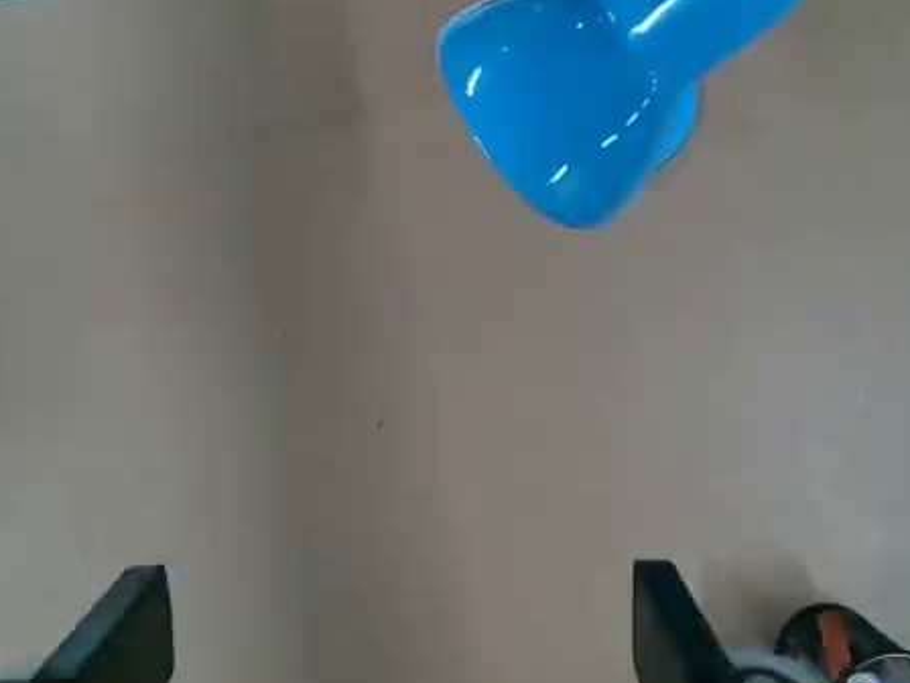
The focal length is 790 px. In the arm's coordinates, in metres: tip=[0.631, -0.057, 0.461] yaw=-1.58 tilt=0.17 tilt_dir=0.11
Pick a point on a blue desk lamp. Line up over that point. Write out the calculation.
Blue desk lamp: pixel (622, 45)
Spot straight below the gripper: (455, 396)
Offset right in the picture ≈ 0.070 m
Offset up in the picture ≈ 0.154 m
Picture right, in the arm's axes = (cos(yaw), sin(yaw)) = (cos(-1.58), sin(-1.58)) = (-0.009, -1.000)
Picture up, in the arm's axes = (-sin(yaw), cos(yaw)) = (1.000, -0.009)
Move = offset right × picture right + offset up × picture up = 0.070 × (-0.009, -1.000) + 0.154 × (1.000, -0.009) = (0.153, -0.071) m
Goal = tip + move = (0.631, -0.057) + (0.153, -0.071) = (0.784, -0.128) m
Distance to move = √(0.153² + (-0.071)²) = 0.169 m
Lined up already (within 0.02 m)? 0.169 ≥ 0.02, so no
